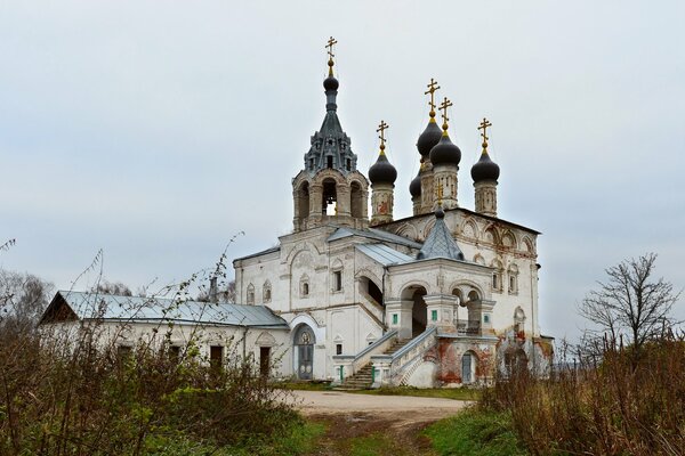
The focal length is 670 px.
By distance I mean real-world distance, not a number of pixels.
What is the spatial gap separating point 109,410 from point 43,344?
2.19 m

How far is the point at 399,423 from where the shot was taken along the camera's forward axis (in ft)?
36.2

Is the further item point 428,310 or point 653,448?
point 428,310

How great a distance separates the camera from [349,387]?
805 inches

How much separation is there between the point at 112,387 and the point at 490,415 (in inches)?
223

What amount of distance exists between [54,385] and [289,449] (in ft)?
14.2

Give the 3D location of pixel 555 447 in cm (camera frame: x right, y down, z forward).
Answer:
(211, 218, 666)

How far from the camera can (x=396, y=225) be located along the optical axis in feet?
104

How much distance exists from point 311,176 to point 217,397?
20.7 m

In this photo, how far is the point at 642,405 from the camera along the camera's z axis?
6.05 metres

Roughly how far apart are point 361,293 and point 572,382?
58.4ft

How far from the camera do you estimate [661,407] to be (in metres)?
5.99

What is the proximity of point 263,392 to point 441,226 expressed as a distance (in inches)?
623

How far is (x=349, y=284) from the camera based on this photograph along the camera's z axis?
993 inches

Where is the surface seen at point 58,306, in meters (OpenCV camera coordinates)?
(-9.79, 2.70, 23.19)

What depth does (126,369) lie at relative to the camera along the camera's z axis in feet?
19.3

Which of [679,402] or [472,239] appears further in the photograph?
[472,239]

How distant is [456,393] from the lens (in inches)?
738

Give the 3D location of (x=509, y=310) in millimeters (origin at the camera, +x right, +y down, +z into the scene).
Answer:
(7493, 3708, 30109)

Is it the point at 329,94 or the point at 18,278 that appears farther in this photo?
the point at 18,278

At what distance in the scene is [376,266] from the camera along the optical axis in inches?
949

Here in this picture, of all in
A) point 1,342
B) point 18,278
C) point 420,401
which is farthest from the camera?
point 18,278

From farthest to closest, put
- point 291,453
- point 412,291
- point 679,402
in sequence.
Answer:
point 412,291, point 291,453, point 679,402
